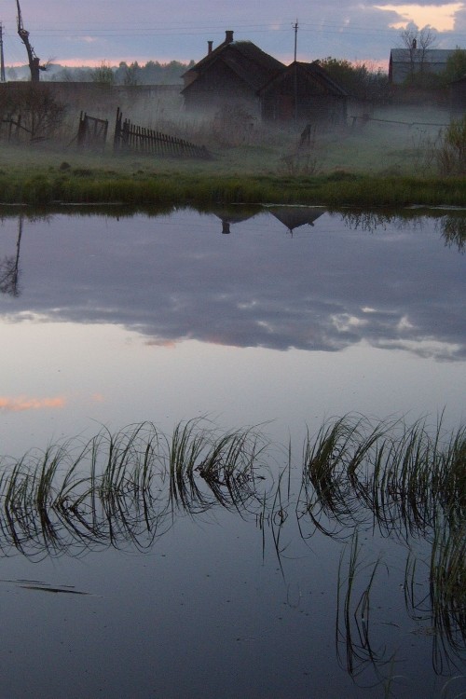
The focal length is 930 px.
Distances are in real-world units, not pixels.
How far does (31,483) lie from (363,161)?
25.5 metres

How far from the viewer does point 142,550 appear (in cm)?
445

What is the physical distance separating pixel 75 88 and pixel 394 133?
1842 cm

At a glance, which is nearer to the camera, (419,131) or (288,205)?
(288,205)

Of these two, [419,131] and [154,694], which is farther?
[419,131]

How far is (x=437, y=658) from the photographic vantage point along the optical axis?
11.9ft

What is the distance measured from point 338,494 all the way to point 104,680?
2025 mm

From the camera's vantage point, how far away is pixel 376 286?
11156 mm

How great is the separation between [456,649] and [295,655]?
642 mm

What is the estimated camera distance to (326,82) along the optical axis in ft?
135

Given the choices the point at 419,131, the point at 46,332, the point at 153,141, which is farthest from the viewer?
the point at 419,131

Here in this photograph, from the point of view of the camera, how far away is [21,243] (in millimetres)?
13633

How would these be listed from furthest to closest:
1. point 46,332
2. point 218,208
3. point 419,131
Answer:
1. point 419,131
2. point 218,208
3. point 46,332

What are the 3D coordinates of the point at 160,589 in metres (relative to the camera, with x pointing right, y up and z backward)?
(-0.32, -1.06, -4.09)

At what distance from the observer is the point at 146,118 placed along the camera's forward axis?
4297 cm

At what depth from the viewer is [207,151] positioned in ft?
99.0

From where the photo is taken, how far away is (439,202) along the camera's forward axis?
18.7 metres

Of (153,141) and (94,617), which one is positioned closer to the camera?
(94,617)

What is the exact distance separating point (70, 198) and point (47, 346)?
10759 millimetres

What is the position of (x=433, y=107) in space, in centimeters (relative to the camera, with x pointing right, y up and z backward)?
(1135, 1366, -5253)

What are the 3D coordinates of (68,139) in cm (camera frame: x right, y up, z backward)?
(-548, 700, -3097)

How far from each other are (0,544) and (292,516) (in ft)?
4.83

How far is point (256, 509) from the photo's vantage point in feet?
16.1
